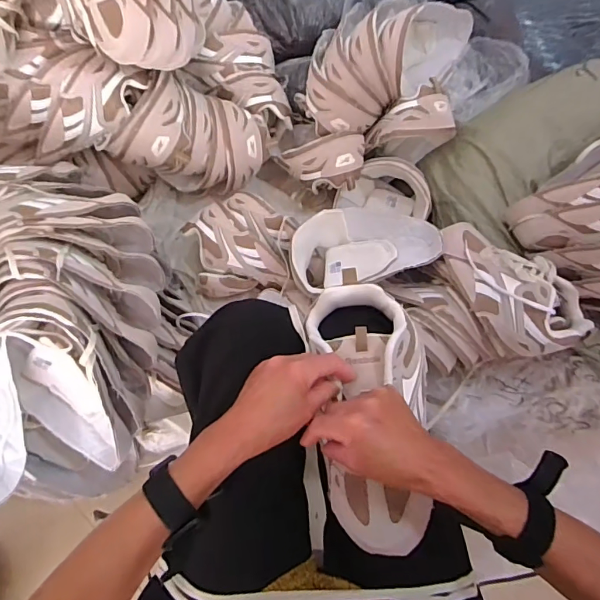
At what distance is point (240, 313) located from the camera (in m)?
0.474

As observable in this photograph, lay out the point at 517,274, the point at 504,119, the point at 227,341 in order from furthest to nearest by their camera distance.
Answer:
the point at 504,119 → the point at 517,274 → the point at 227,341

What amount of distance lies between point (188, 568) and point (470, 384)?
500mm

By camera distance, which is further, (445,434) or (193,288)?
(193,288)

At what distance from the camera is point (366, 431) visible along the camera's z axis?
0.355 metres

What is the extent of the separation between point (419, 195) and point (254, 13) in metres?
0.514

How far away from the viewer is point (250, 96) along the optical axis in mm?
841

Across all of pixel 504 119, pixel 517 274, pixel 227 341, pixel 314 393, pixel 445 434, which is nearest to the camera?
pixel 314 393

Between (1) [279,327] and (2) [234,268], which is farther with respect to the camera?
(2) [234,268]

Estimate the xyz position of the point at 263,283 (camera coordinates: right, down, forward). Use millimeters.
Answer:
(-67, -30, 832)

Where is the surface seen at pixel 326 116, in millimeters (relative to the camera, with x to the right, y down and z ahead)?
(47, -330, 812)

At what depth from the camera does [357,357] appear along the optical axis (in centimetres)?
43.5

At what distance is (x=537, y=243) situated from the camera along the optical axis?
720mm

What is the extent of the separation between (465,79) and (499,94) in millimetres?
77

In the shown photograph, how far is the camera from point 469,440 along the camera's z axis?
767mm

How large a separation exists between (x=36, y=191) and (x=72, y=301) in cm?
19.6

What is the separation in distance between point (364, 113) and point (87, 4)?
1.517 ft

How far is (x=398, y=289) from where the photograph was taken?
2.440ft

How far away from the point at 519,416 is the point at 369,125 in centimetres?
58.4

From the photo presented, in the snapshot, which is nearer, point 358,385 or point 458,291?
point 358,385

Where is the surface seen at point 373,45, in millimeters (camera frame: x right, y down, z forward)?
(124, -430, 766)

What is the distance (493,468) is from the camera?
30.33 inches

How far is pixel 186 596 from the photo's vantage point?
0.424 metres
